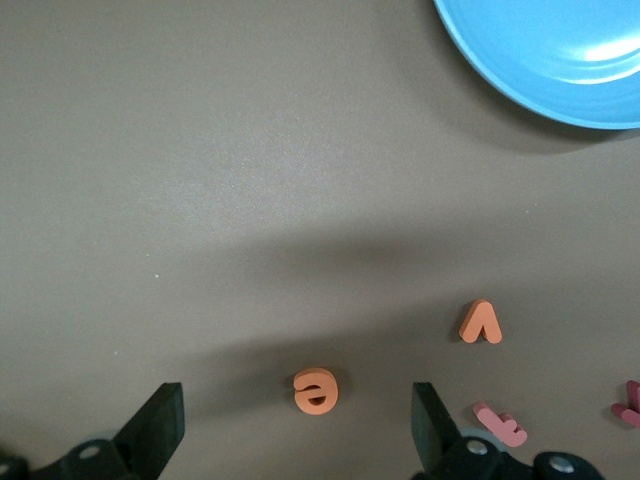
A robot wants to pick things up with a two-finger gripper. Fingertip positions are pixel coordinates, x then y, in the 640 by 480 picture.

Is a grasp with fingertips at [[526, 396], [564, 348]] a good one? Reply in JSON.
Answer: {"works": false, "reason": "misses"}

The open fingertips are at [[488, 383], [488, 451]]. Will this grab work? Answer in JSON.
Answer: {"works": false, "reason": "slips"}

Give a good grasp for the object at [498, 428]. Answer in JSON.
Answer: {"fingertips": [[479, 443], [517, 398]]}

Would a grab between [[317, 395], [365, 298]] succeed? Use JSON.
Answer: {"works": false, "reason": "finger_hits_object"}

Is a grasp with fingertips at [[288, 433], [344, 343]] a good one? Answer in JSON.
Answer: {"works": true}

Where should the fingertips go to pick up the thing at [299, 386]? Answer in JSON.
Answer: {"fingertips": [[274, 420], [360, 357]]}

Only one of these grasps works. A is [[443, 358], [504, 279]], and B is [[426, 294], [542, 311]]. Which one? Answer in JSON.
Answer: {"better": "A", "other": "slips"}

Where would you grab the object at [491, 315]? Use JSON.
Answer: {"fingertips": [[470, 360], [492, 280]]}

